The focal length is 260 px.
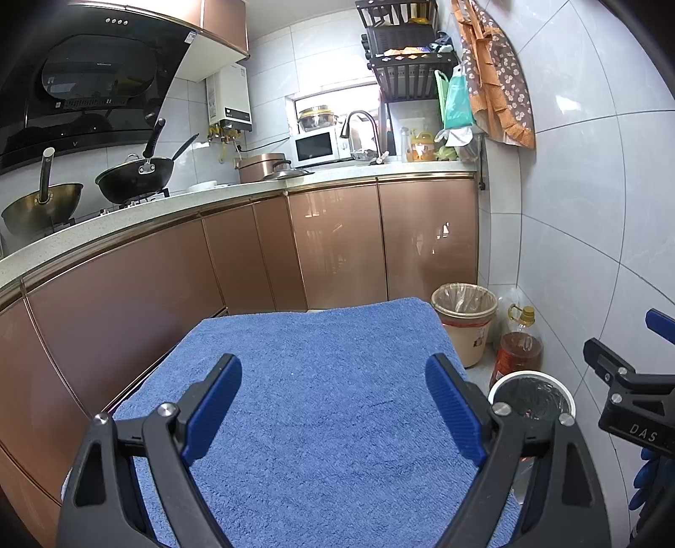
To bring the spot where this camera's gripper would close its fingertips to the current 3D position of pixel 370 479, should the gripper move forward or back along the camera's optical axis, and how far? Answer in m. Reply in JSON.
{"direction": "forward", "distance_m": 0.086}

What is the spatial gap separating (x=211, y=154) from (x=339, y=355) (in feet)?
5.189

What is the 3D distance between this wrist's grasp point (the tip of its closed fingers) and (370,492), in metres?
0.197

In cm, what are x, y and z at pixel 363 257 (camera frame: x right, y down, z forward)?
(14.1, -12.8, 125.1)

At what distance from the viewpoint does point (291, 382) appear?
38.8 centimetres

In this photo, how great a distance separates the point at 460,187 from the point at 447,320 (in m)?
0.587

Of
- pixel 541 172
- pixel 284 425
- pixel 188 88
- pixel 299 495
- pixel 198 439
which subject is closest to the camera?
pixel 198 439

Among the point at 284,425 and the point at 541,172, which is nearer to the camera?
the point at 284,425

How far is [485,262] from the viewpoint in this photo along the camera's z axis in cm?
98.3

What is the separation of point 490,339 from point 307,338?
3.054ft

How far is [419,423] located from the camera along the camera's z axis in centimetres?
27.6

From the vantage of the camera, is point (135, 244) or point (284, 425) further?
point (135, 244)

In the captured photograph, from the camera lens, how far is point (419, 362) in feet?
1.257

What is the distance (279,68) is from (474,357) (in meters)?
2.194

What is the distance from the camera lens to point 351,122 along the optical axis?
4.772 feet

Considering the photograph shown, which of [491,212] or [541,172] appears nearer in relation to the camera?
[541,172]

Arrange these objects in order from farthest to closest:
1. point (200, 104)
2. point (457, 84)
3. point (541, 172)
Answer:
point (200, 104) > point (457, 84) > point (541, 172)

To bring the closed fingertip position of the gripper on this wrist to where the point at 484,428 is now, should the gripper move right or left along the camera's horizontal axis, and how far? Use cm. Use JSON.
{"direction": "right", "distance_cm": 4.6}

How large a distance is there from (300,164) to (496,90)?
4.486 feet

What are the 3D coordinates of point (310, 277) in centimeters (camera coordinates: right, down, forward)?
(-12.5, -3.5, 137.5)

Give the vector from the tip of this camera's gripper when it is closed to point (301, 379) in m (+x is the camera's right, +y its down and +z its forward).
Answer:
(-0.052, 0.117, 0.262)

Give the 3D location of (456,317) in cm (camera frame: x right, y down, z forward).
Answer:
(43.1, 11.8, 84.0)

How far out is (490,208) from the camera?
835 millimetres

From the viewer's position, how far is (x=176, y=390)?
1.242ft

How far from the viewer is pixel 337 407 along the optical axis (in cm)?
32.7

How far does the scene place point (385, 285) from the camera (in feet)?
4.196

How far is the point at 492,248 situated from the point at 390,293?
22.14 inches
